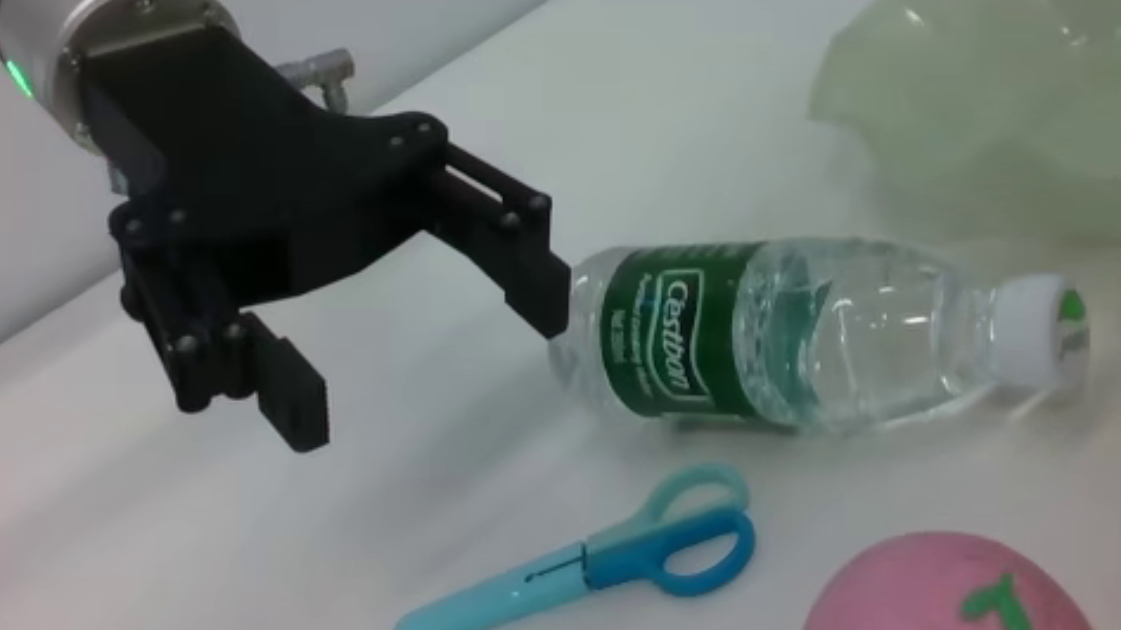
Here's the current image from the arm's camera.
breadth of the bottle cap: 27 mm
viewer distance to the bottle cap: 400 mm
true distance the scissors handle at x=643, y=560 to the bottle cap at x=1041, y=335: 139 mm
